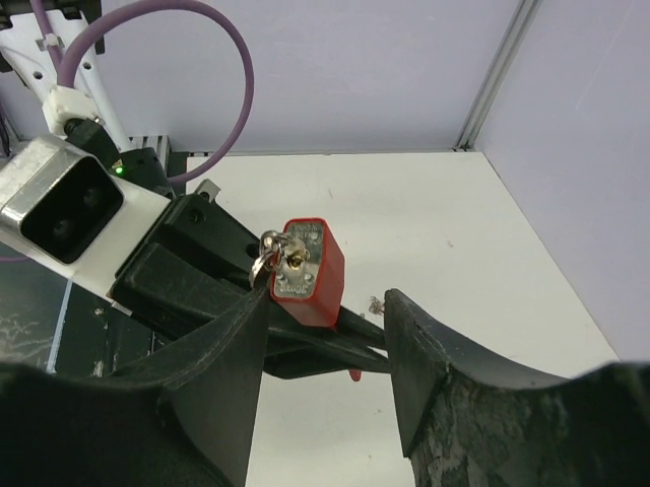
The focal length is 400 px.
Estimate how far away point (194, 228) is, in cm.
18.7
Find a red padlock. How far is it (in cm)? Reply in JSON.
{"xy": [308, 281], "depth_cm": 13.8}
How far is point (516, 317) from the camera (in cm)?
68.7
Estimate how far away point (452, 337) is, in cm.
9.5
